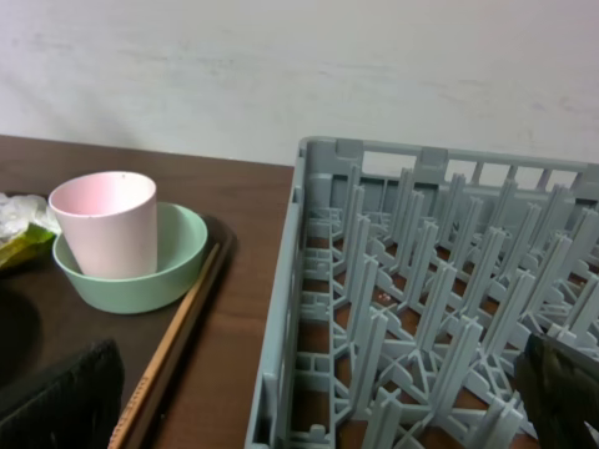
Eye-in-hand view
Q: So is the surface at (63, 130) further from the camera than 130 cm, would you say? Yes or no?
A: no
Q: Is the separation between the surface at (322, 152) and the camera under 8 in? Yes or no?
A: no
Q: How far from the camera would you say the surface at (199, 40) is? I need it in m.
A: 0.543 m
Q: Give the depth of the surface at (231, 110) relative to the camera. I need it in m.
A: 0.586 m
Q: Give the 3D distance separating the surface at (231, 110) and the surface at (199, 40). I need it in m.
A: 0.099 m
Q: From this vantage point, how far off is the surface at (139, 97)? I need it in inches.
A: 23.3 in
